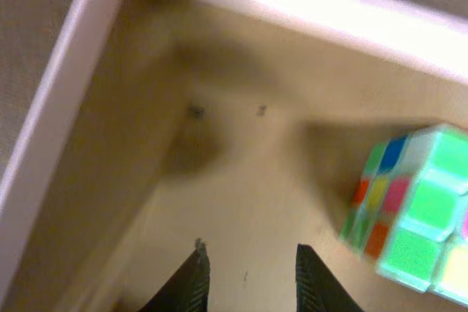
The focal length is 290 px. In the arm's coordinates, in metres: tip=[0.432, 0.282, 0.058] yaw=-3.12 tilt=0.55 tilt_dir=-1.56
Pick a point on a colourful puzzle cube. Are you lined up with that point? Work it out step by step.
Colourful puzzle cube: at (437, 221)
Going straight down, the gripper lands at: (243, 235)
Gap right in the picture ≈ 0.068 m
Gap up in the picture ≈ 0.014 m
Picture right, in the arm's axes = (cos(yaw), sin(yaw)) = (cos(-3.12), sin(-3.12)) = (-1.000, -0.022)
Picture up, in the arm's axes = (-sin(yaw), cos(yaw)) = (0.022, -1.000)
Move = gap right × picture right + gap up × picture up = 0.068 × (-1.000, -0.022) + 0.014 × (0.022, -1.000) = (-0.068, -0.015) m
Target = tip + move = (0.432, 0.282) + (-0.068, -0.015) = (0.364, 0.267) m
Distance to move = √((-0.068)² + (-0.015)²) = 0.070 m
Lined up (within 0.02 m)? 0.070 ≥ 0.02, so no
